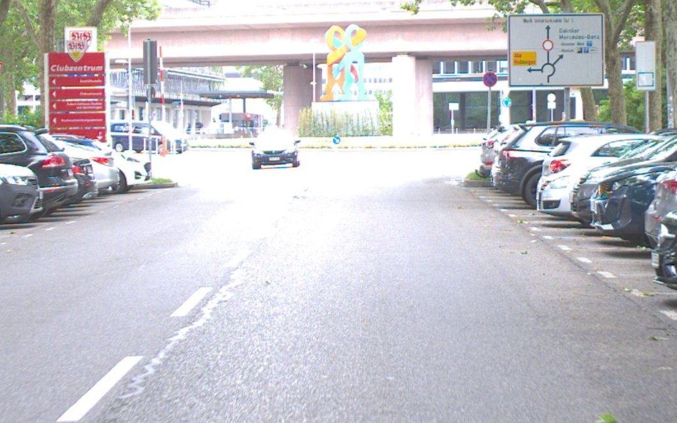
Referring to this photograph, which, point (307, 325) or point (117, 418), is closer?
point (117, 418)

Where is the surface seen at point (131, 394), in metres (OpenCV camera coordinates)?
(-1.16, 1.02, 12.40)

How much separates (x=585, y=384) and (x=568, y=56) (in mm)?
44463

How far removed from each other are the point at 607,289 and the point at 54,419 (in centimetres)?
991

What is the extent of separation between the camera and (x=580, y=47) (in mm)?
57019

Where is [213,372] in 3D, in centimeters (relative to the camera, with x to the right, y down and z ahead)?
(-77, 99, 1364)

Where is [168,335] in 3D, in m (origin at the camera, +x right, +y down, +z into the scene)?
(-1.23, 0.89, 16.08)

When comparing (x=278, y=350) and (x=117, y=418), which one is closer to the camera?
(x=117, y=418)

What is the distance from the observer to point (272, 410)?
11.8 metres

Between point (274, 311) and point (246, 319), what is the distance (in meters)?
0.71

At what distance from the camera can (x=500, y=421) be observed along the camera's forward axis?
37.7 ft

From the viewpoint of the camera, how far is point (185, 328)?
55.0 ft

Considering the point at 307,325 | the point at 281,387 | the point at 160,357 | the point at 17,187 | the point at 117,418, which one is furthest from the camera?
the point at 17,187

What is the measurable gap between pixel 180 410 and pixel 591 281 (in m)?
10.1

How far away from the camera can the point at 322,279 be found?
21880 millimetres

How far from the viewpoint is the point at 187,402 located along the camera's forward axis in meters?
12.2

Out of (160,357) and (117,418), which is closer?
(117,418)

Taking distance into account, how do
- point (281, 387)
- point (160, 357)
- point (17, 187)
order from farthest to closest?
point (17, 187) → point (160, 357) → point (281, 387)

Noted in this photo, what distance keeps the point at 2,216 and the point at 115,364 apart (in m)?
22.1

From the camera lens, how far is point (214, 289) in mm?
20344

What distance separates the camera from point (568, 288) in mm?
20737

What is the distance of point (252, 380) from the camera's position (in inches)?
520

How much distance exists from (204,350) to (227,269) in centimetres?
831
